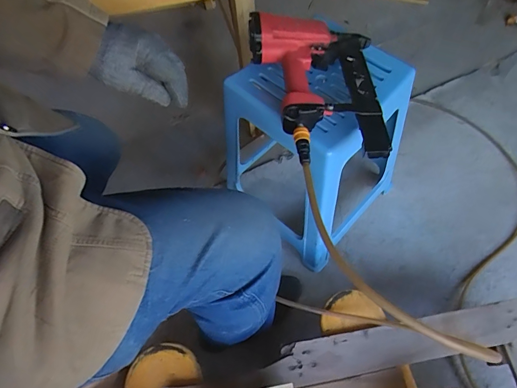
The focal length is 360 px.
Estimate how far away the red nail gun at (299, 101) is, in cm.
66.6
